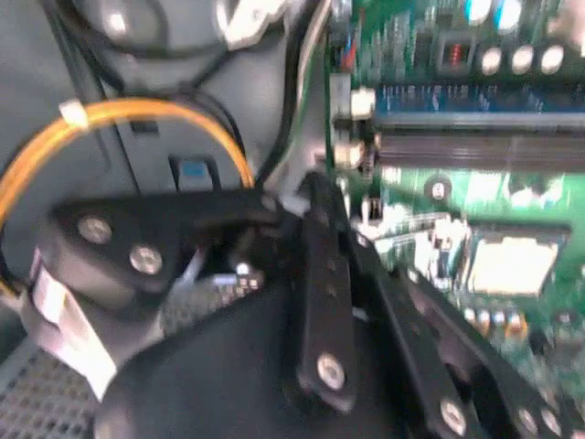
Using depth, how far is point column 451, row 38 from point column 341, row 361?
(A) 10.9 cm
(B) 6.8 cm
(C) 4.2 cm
(A)
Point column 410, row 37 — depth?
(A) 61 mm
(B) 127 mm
(B)
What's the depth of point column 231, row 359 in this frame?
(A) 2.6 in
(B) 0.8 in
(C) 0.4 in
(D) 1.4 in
(A)
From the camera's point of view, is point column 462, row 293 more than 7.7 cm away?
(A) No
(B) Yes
(B)
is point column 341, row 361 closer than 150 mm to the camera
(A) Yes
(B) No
(A)
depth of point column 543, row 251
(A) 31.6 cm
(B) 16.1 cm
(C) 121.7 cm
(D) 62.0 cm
(B)
